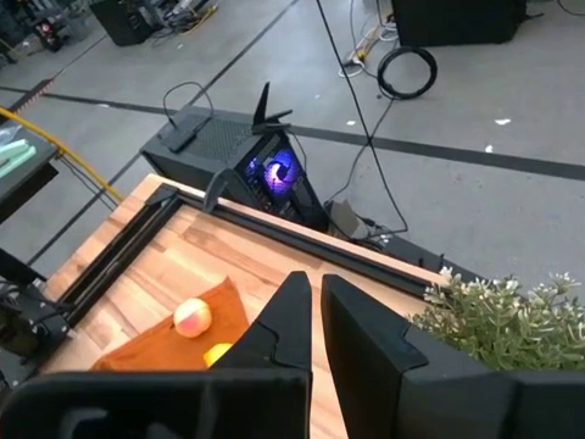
Prompt: Which one is closer to the lens, the surface at (x=550, y=381) or the surface at (x=244, y=292), in this image? Answer in a sentence.
Response: The surface at (x=550, y=381) sits closer.

Prompt: Which one is closer to the lens, the surface at (x=492, y=90) or the surface at (x=18, y=350), in this image? Answer in a sentence.
Response: The surface at (x=18, y=350) sits closer.

Prompt: Which one is closer to the lens, the surface at (x=382, y=29) or the surface at (x=580, y=237), in this image? Answer in a sentence.
Response: The surface at (x=580, y=237) sits closer.

Prompt: Estimate the distance that separates the surface at (x=550, y=381) and the surface at (x=244, y=292). Report lengths in cm. Tell me briefly.
Response: 57 cm

Prompt: Report the depth value at the surface at (x=101, y=149). Report lengths in cm. Tell me briefly.
Response: Around 320 cm.

Prompt: Estimate how far the surface at (x=18, y=350) lies from the surface at (x=492, y=90) in the physical scene. Report lengths in cm. Tell me briefly.
Response: Close to 202 cm.

